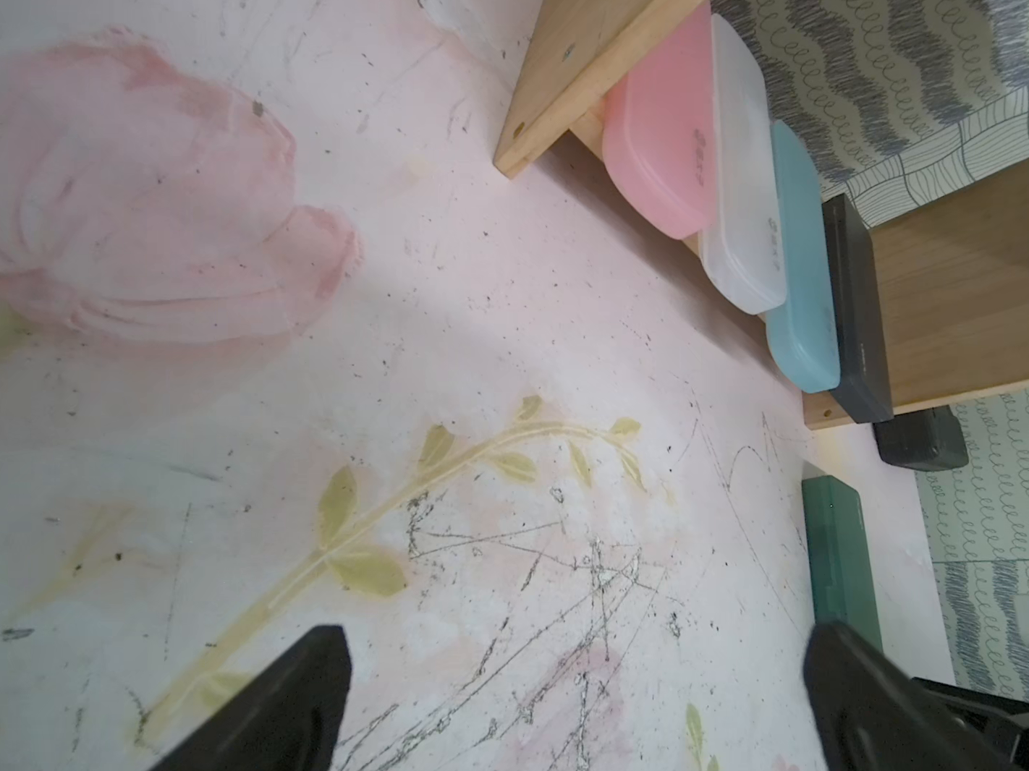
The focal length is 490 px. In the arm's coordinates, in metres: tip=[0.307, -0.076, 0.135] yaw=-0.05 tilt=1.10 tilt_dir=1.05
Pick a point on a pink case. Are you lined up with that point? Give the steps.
Pink case: pixel (656, 131)
Going straight down, the gripper lands at: (359, 639)
Gap right in the image ≈ 0.073 m
Gap up in the image ≈ 0.215 m
Image right, in the arm's axes = (cos(yaw), sin(yaw)) = (cos(-0.05), sin(-0.05)) = (0.999, -0.050)
Image up, in the arm's axes = (-sin(yaw), cos(yaw)) = (0.050, 0.999)
Move = gap right × image right + gap up × image up = 0.073 × (0.999, -0.050) + 0.215 × (0.050, 0.999) = (0.084, 0.211) m
Target = tip + move = (0.307, -0.076) + (0.084, 0.211) = (0.391, 0.135) m
Distance to move = √(0.084² + 0.211²) = 0.227 m
Lined up (within 0.02 m)? 0.227 ≥ 0.02, so no
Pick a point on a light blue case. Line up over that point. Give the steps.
Light blue case: pixel (801, 334)
Going straight down, the gripper lands at: (359, 639)
Gap right in the image ≈ 0.220 m
Gap up in the image ≈ 0.163 m
Image right, in the arm's axes = (cos(yaw), sin(yaw)) = (cos(-0.05), sin(-0.05)) = (0.999, -0.050)
Image up, in the arm's axes = (-sin(yaw), cos(yaw)) = (0.050, 0.999)
Move = gap right × image right + gap up × image up = 0.220 × (0.999, -0.050) + 0.163 × (0.050, 0.999) = (0.228, 0.152) m
Target = tip + move = (0.307, -0.076) + (0.228, 0.152) = (0.535, 0.076) m
Distance to move = √(0.228² + 0.152²) = 0.274 m
Lined up before moving (within 0.02 m)? 0.274 ≥ 0.02, so no
